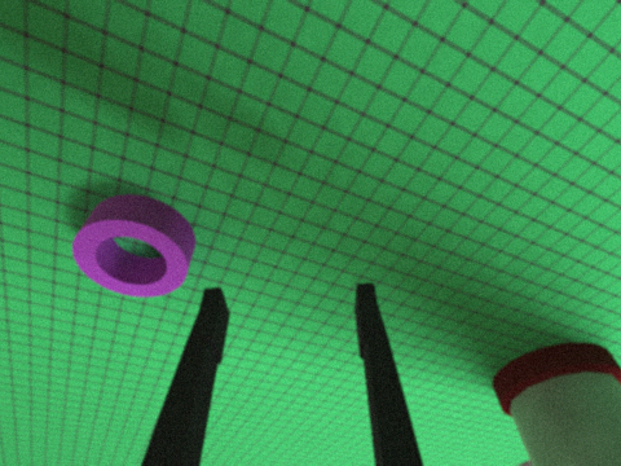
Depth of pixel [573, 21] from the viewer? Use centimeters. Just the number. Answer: 13.3
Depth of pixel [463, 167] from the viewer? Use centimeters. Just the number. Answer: 17.1
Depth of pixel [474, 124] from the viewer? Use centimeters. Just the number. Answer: 15.7
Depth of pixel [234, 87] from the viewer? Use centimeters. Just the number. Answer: 14.5
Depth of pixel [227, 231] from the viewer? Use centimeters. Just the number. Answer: 19.2
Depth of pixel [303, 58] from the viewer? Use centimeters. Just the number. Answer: 13.9
